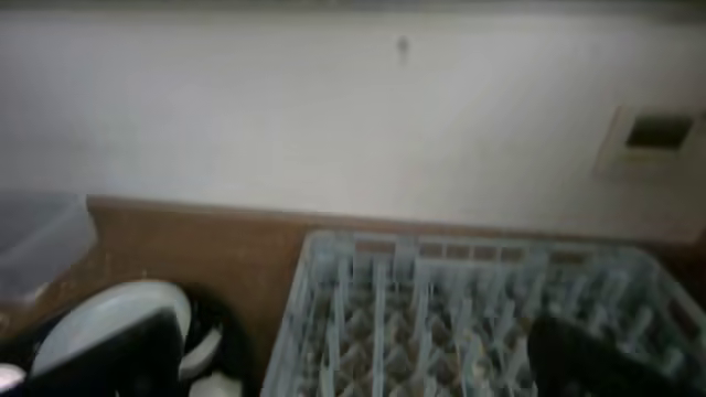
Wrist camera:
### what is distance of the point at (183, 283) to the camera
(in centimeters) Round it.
58

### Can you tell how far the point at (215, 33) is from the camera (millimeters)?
572

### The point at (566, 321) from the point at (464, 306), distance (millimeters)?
141

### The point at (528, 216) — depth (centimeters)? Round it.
69

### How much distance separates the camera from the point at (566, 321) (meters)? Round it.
0.50

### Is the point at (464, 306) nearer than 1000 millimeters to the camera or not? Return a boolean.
True

